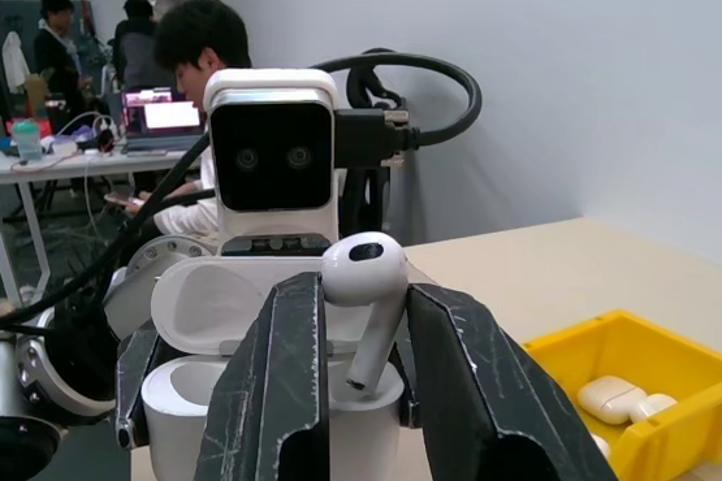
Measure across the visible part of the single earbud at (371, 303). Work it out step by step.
Real size: about 2.7 cm
Edge pixels: (355, 236), (386, 363)
Size in the image = sqrt((386 - 355)^2 + (363 - 236)^2) = 131 px
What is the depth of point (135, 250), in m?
0.267
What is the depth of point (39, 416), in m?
0.270
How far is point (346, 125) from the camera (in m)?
0.187
